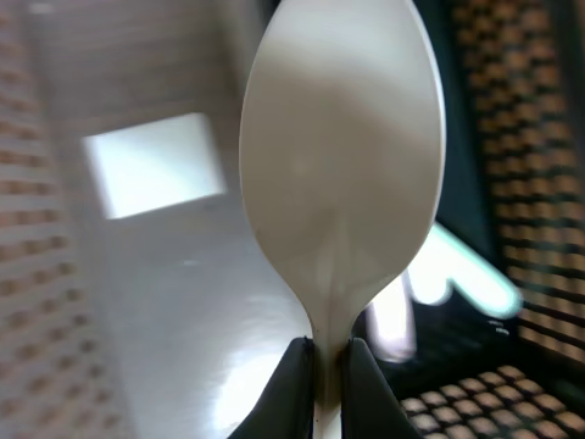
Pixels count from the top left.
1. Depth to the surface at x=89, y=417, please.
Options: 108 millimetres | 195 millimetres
195 millimetres
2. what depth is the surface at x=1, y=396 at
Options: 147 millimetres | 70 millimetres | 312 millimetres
147 millimetres
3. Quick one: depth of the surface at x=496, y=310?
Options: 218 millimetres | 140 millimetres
218 millimetres
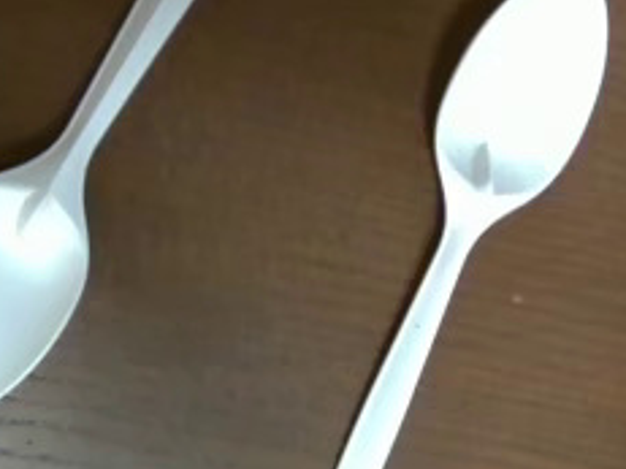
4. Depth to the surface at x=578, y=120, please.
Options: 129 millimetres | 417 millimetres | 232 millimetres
232 millimetres
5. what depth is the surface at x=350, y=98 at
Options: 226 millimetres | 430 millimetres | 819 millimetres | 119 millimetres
226 millimetres
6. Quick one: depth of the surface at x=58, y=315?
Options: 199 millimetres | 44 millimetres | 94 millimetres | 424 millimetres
199 millimetres
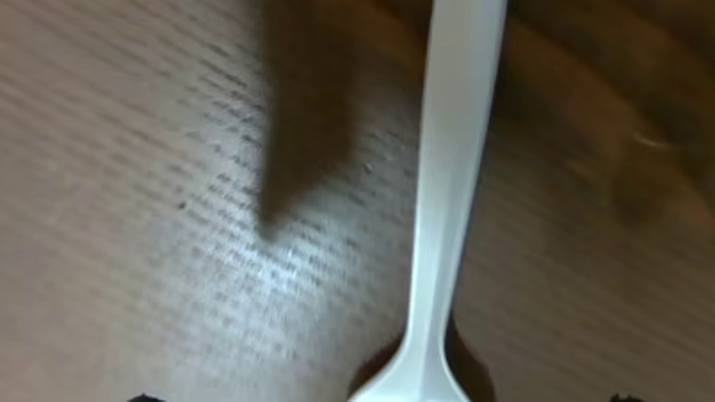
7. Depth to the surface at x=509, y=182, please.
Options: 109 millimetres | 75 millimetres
109 millimetres
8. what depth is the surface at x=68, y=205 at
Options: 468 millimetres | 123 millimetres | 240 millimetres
123 millimetres
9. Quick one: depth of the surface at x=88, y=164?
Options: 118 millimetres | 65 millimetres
118 millimetres
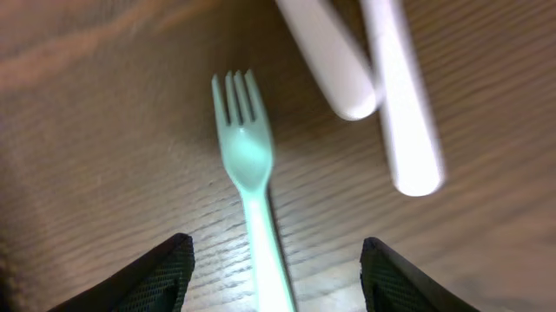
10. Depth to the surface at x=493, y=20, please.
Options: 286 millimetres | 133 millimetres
133 millimetres
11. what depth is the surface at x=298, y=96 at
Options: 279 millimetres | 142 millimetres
142 millimetres
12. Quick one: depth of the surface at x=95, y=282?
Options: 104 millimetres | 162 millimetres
162 millimetres
